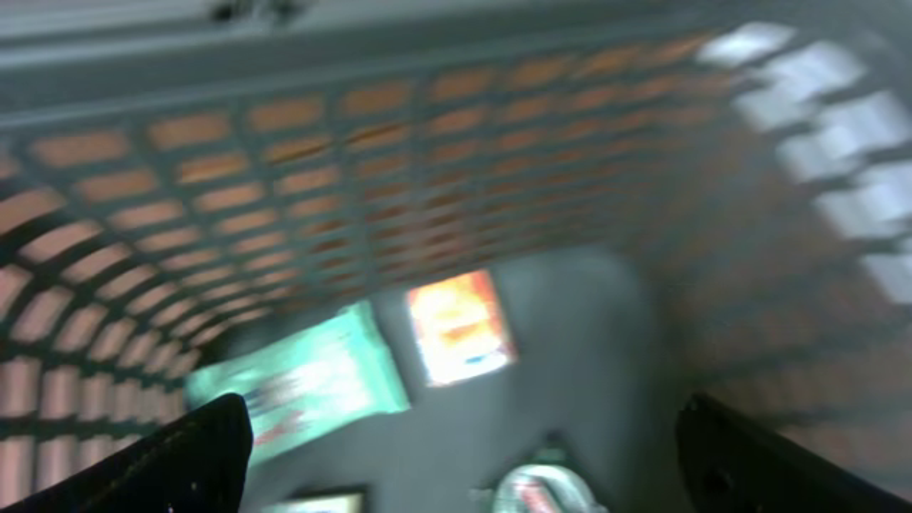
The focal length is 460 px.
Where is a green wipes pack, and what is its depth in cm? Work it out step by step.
Position in the image: (318, 379)
Endpoints: (275, 343), (315, 438)
Span in pixels = √((315 − 275)² + (438 − 343)²) = 103 px
Real span ≈ 6.9 cm
Depth = focal length × real span ÷ span in pixels = 460 × 6.9 ÷ 103 = 30.8 cm
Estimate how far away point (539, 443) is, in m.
0.333
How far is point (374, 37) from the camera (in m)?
0.165
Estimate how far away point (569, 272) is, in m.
0.390
